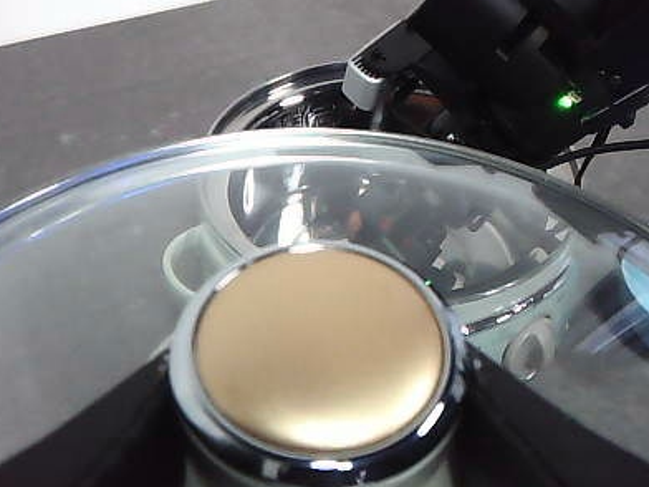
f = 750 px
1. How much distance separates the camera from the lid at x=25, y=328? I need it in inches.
about 6.7 inches
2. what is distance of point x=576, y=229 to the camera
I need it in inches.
about 7.2 inches
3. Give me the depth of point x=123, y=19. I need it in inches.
about 34.5 inches
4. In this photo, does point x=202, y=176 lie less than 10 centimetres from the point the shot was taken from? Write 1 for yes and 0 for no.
0
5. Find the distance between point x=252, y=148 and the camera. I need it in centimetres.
about 19.4 centimetres
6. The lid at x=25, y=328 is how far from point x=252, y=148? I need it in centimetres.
about 7.0 centimetres
